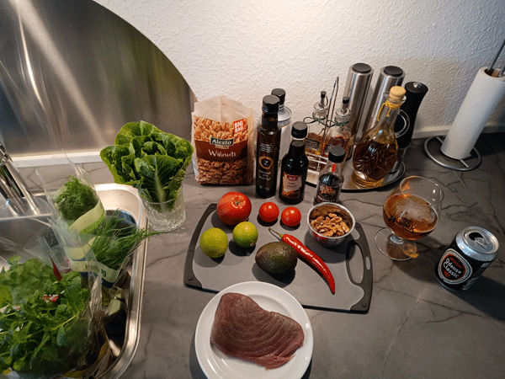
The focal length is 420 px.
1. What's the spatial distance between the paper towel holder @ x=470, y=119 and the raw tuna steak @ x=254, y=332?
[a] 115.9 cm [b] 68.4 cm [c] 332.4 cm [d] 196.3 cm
[b] 68.4 cm
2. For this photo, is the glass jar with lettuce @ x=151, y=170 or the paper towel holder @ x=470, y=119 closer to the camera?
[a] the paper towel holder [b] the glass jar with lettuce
[b] the glass jar with lettuce
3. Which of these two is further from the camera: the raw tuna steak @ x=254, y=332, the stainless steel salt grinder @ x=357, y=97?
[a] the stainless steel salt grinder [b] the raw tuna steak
[a] the stainless steel salt grinder
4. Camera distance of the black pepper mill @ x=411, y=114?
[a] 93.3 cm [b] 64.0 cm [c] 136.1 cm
[a] 93.3 cm
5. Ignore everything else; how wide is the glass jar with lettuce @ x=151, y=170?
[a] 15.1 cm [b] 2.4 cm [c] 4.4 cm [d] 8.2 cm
[a] 15.1 cm
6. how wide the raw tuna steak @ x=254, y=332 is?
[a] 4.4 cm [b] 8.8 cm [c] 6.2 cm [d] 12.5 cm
[b] 8.8 cm
